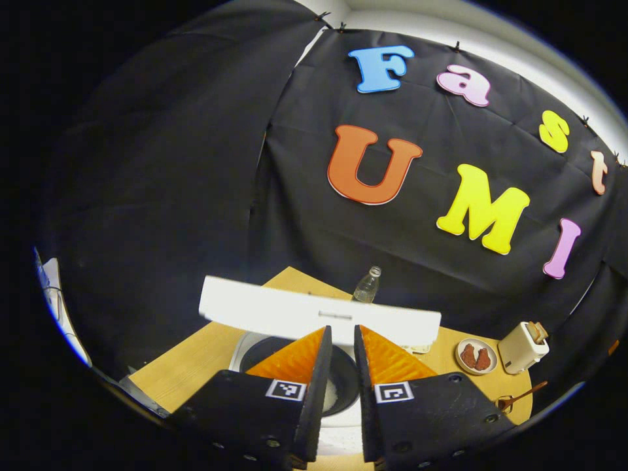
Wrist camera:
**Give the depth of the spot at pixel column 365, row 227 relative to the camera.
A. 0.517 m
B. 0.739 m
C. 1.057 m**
B

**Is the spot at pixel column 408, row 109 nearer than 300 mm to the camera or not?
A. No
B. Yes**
A

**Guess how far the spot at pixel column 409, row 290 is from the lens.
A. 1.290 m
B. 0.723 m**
B

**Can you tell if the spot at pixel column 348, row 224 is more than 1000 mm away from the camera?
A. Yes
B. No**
B

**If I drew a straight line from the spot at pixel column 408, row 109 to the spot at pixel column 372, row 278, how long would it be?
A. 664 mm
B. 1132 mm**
A

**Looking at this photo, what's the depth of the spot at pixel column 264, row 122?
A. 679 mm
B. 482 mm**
A

